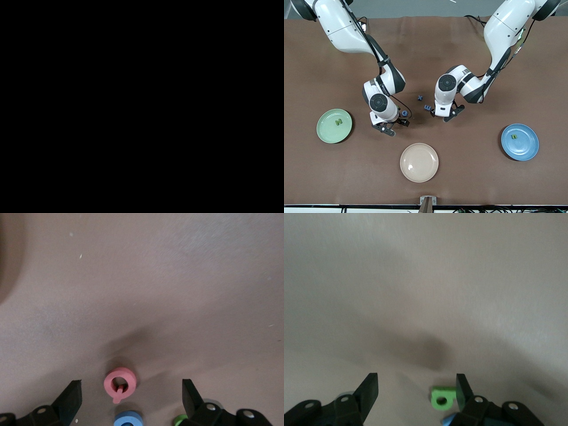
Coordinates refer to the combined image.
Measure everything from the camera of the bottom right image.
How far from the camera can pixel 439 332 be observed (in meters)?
0.178

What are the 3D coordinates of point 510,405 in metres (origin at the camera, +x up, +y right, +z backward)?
(-0.051, 0.049, -0.102)

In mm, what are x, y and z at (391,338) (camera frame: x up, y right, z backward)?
(-18, -37, -180)

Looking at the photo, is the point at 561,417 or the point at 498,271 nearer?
the point at 498,271

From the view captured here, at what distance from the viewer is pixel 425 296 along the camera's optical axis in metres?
0.172

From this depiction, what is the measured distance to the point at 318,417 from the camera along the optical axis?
0.100 meters

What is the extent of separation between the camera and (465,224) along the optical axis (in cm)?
16.0

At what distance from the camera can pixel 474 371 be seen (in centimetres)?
18.7

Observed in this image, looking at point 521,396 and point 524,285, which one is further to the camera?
point 521,396

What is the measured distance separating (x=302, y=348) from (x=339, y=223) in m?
0.132

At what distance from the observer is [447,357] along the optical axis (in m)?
0.184

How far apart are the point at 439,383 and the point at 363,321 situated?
10.6cm

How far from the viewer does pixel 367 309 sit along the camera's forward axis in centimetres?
17.4

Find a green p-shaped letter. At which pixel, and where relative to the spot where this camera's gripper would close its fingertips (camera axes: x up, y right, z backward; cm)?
[442, 397], offset (-2.2, 2.7, -2.6)

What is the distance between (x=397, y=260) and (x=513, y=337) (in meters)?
0.141

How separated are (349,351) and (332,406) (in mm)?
79

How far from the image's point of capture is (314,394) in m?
0.191
